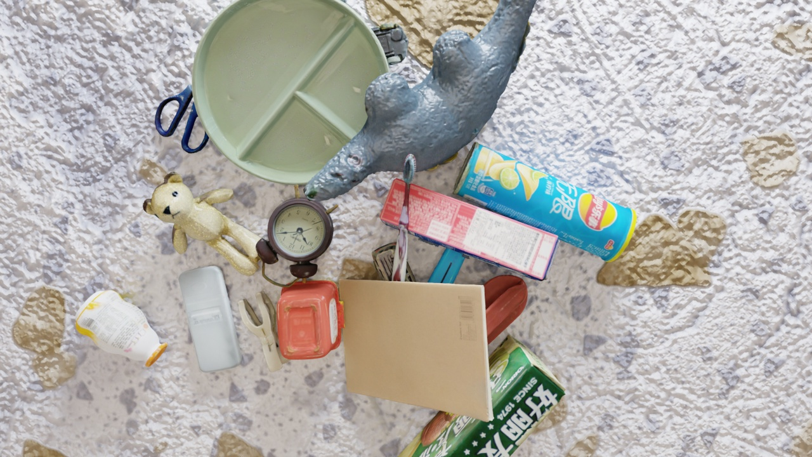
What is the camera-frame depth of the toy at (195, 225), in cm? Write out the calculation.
Edges: (144, 201), (259, 239)
Physical size parallel to the image plane: about 15.0 cm
Size in the image = sqrt((259 - 144)^2 + (239 - 201)^2) = 121 px
Focal length: about 580 px
Distance = focal length * physical size / size in the image = 580 * 15.0 / 121 = 71.9 cm
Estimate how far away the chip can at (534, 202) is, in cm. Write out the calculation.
Edges: (461, 169), (629, 241)
Physical size parallel to the image plane: about 22.2 cm
Size in the image = sqrt((629 - 461)^2 + (241 - 169)^2) = 183 px
Distance = focal length * physical size / size in the image = 580 * 22.2 / 183 = 70.4 cm
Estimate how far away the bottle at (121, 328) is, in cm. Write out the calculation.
Edges: (84, 302), (159, 357)
Physical size parallel to the image plane: about 11.6 cm
Size in the image = sqrt((159 - 84)^2 + (357 - 302)^2) = 93 px
Distance = focal length * physical size / size in the image = 580 * 11.6 / 93 = 72.3 cm
